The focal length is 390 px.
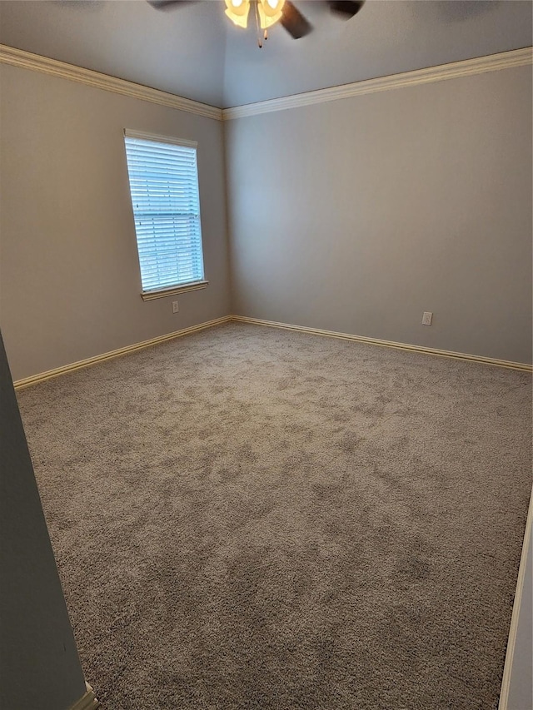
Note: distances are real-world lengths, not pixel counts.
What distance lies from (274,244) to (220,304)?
105 centimetres

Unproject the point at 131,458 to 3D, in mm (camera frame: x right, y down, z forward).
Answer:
(-778, 594, 2238)

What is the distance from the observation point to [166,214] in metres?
4.15

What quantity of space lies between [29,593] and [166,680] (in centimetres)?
56

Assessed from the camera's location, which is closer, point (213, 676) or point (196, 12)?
point (213, 676)

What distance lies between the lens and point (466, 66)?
10.2 ft

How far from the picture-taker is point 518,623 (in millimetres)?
1205

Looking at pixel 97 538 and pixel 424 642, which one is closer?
pixel 424 642

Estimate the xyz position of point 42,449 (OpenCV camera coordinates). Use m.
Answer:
(-1.33, 0.56, 2.32)

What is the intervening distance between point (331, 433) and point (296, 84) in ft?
11.0

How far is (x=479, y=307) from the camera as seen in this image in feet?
11.6

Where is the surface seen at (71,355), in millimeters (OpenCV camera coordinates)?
(-1773, 8, 3533)

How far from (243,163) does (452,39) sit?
2314 millimetres

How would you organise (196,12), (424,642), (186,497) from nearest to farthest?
(424,642) → (186,497) → (196,12)

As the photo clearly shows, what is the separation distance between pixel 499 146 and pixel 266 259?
2.48m

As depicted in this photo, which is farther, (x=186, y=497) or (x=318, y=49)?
(x=318, y=49)

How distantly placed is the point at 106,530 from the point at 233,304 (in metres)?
3.75

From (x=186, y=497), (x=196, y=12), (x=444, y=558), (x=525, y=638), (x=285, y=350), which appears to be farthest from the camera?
(x=285, y=350)

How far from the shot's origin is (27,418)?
2693 millimetres

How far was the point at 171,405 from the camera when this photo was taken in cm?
285

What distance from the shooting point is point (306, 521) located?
69.4 inches

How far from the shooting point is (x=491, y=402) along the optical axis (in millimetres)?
2855

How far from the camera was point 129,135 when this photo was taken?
3.59 meters
